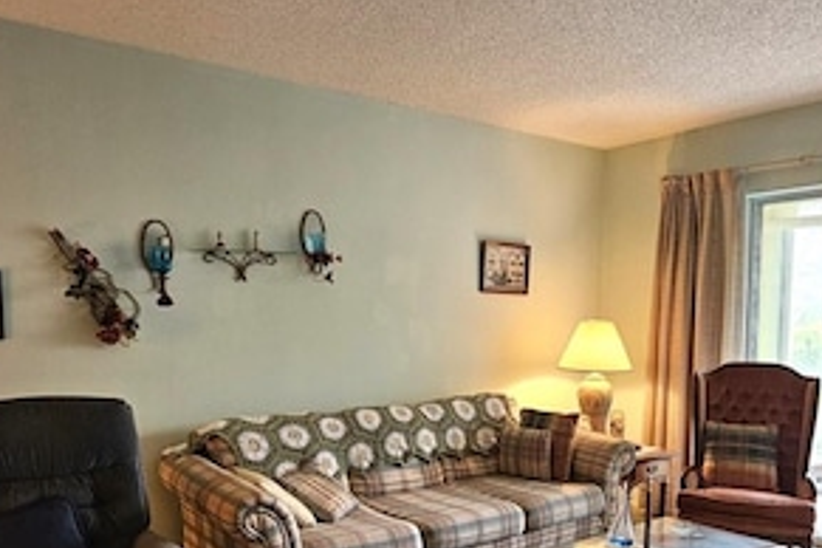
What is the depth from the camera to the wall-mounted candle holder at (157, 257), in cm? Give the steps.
Opposite edges: (157, 218), (157, 305)
True size parallel to the image plane ≈ 39.4 cm
Size in the image = 305 - 218 = 87 px
Focal length ≈ 750 px
Distance from the camera = focal length × true size / size in the image = 750 × 39.4 / 87 = 339.7 cm
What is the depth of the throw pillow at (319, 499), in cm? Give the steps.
Opposite edges: (292, 470), (341, 520)
True size parallel to the image plane ≈ 30.8 cm
Size in the image = √((341 - 292)² + (520 - 470)²) = 70 px
Distance from the camera = focal length × true size / size in the image = 750 × 30.8 / 70 = 330.0 cm
